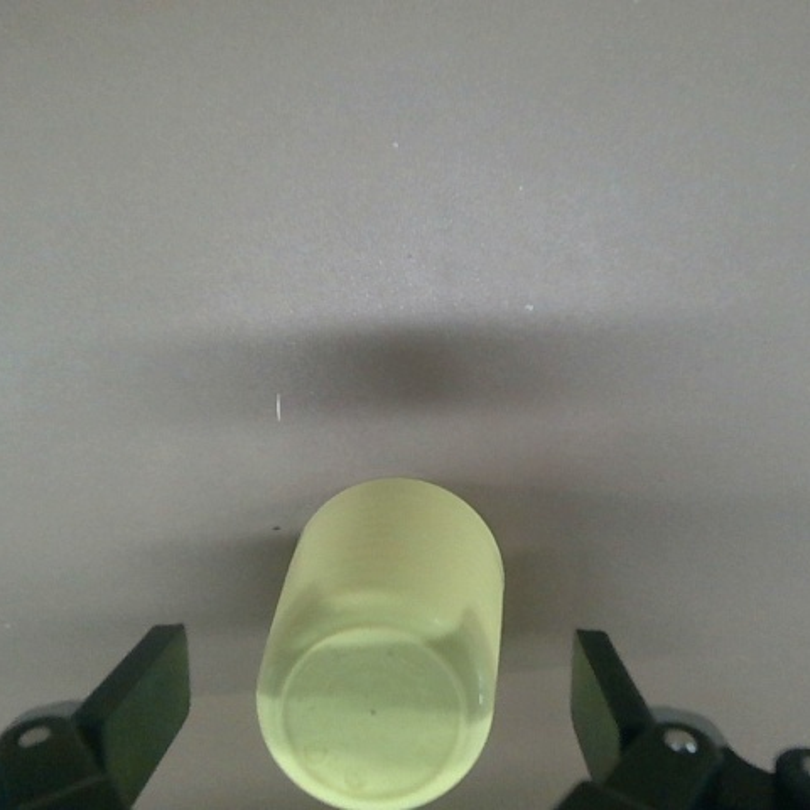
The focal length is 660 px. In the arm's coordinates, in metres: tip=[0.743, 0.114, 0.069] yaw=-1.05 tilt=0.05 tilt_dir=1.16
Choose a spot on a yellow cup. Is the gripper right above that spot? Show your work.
Yellow cup: pixel (380, 658)
Going straight down, the gripper lands at: (386, 645)
Offset right in the image ~ 0.000 m
Offset up in the image ~ 0.004 m
Image right, in the arm's axes = (cos(yaw), sin(yaw)) = (cos(-1.05), sin(-1.05)) = (0.498, -0.867)
Image up, in the arm's axes = (-sin(yaw), cos(yaw)) = (0.867, 0.498)
Move = offset right * image right + offset up * image up = 0.000 * (0.498, -0.867) + 0.004 * (0.867, 0.498) = (0.003, 0.002) m
Target = tip + move = (0.743, 0.114) + (0.003, 0.002) = (0.746, 0.116) m
Length of the move = sqrt(0.003**2 + 0.002**2) = 0.004 m
Lined up (within 0.02 m)? 0.004 < 0.02, so yes
